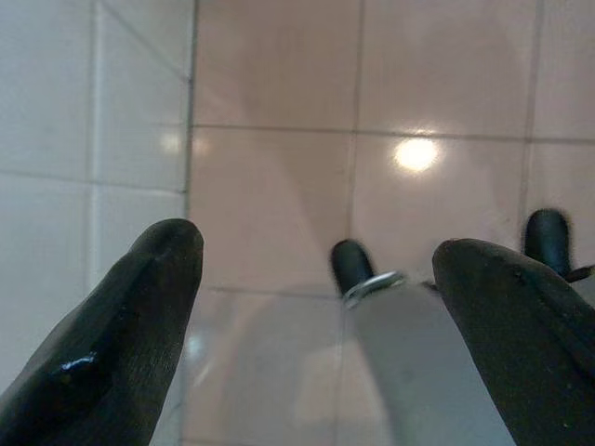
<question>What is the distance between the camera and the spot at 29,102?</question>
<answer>About 32.6 centimeters from the camera.</answer>
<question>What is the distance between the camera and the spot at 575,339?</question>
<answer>About 6.0 centimeters from the camera.</answer>
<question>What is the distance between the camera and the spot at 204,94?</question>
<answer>About 67.6 centimeters from the camera.</answer>
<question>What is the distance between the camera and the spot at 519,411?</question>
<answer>About 7.1 centimeters from the camera.</answer>
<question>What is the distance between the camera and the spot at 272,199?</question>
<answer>About 67.1 centimeters from the camera.</answer>
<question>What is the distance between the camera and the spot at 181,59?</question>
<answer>About 63.5 centimeters from the camera.</answer>
